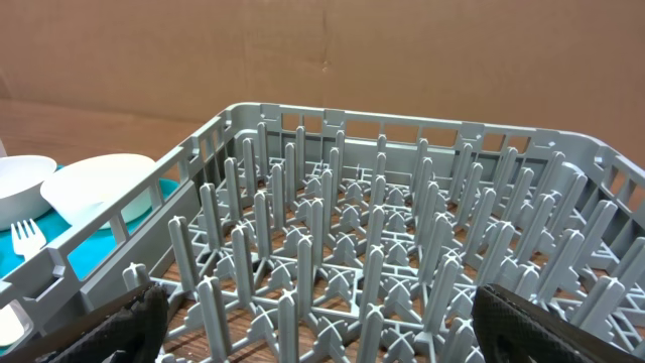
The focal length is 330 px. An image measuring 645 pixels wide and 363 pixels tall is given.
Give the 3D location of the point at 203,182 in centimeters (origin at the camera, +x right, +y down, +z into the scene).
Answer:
(-13.9, 0.2, 39.1)

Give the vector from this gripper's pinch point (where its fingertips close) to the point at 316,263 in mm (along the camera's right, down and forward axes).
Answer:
(-2, 46, 223)

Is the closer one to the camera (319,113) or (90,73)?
(319,113)

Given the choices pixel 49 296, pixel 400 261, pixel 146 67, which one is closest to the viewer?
pixel 49 296

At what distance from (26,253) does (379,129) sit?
1.440ft

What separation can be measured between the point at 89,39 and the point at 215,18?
11.77 inches

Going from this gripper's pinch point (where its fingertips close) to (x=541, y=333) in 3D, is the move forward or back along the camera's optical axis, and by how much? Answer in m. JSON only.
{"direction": "back", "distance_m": 0.028}

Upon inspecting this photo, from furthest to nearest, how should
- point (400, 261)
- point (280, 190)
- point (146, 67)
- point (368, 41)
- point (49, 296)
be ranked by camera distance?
point (146, 67) → point (368, 41) → point (280, 190) → point (400, 261) → point (49, 296)

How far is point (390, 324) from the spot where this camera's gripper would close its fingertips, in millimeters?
199

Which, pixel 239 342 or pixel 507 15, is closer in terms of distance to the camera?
pixel 239 342

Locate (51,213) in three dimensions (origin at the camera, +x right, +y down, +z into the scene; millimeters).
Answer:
(-327, 41, 396)

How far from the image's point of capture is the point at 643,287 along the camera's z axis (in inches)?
11.31

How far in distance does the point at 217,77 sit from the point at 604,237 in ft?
2.074

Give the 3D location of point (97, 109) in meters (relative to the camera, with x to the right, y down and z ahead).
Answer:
(-0.509, -0.162, 0.743)

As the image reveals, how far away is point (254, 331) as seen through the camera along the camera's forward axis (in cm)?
25.6

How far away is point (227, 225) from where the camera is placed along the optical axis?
14.65 inches

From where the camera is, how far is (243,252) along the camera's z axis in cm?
25.7

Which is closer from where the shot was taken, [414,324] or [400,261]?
[414,324]

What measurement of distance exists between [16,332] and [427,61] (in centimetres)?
58.4

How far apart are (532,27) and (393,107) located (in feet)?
0.745

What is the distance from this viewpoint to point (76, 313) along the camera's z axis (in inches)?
8.87

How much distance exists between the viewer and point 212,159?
1.344ft

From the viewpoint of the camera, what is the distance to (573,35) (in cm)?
46.1

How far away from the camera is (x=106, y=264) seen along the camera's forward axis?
253mm

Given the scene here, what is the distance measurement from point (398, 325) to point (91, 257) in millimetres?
314

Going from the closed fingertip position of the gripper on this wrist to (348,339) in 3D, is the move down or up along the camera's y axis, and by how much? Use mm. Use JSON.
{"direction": "down", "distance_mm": 94}

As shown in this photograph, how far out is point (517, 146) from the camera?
0.435 meters
